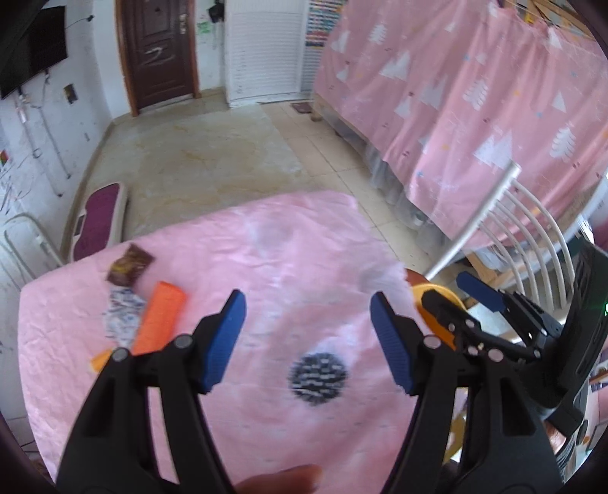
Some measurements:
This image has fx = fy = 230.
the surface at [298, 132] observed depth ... 180.8 centimetres
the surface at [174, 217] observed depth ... 119.1 centimetres
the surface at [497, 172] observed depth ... 77.8 centimetres
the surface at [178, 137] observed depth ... 167.2 centimetres
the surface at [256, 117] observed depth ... 191.5 centimetres
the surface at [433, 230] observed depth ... 114.2 centimetres
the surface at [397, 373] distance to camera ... 7.2 centimetres
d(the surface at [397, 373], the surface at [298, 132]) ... 197.7 centimetres
